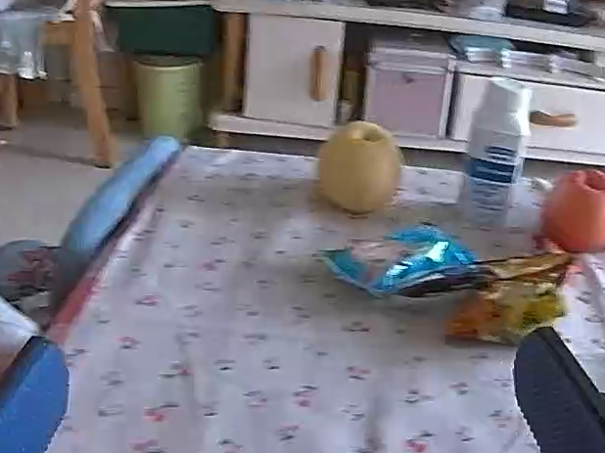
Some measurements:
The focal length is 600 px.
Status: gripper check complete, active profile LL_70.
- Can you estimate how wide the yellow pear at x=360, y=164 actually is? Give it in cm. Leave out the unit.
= 7
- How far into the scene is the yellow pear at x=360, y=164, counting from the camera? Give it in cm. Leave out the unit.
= 52
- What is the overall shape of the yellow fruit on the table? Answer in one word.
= Round
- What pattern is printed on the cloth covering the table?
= Small reddish floral or cherry-like motifs
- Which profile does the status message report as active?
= The active profile is LL_70.
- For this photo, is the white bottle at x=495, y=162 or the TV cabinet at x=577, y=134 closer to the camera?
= white bottle
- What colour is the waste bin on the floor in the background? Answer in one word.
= Green
